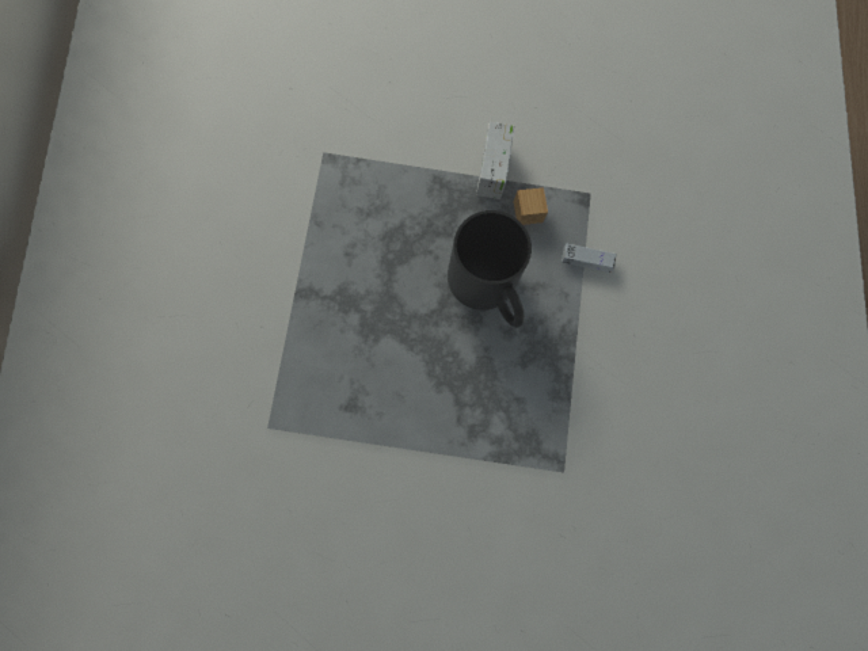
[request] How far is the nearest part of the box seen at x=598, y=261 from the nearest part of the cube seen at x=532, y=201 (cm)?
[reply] 3.6
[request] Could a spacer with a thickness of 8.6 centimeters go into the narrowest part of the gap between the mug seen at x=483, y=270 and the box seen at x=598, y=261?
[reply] no
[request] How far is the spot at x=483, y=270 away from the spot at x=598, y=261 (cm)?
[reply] 12.3
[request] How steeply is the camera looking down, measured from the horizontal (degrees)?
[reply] 75
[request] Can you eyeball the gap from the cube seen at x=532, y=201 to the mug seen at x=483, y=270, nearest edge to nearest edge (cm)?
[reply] 3.4
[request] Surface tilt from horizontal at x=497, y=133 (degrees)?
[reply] 1
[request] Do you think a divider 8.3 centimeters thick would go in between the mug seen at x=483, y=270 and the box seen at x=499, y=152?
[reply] no
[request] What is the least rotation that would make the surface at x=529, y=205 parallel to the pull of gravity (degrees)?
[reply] 90
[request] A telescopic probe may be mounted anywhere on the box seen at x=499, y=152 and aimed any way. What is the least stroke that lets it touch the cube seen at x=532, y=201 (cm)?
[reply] 1.4
